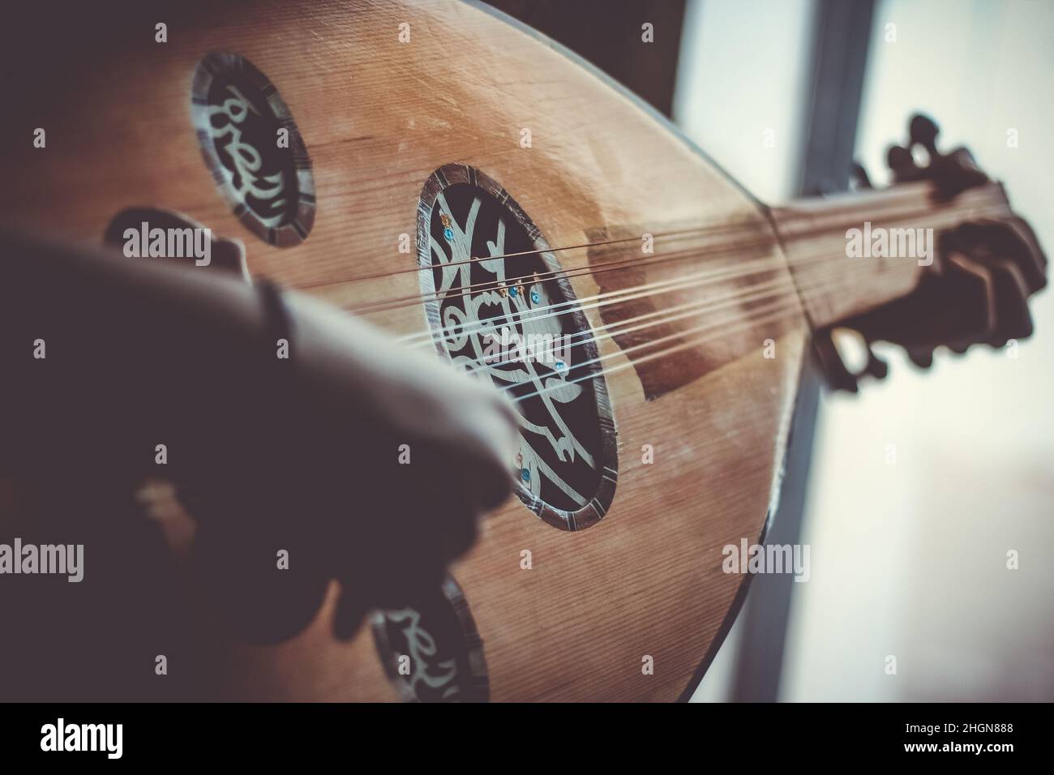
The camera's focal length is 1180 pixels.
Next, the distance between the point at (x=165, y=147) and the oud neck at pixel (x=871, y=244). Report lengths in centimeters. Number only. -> 30.9
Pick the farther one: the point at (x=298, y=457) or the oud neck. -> oud neck
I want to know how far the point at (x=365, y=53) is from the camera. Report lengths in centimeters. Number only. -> 35.4
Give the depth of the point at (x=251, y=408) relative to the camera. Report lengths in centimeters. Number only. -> 25.1
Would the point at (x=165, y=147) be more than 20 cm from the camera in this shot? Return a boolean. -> true
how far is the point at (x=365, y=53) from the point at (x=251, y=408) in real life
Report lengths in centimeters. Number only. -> 14.6
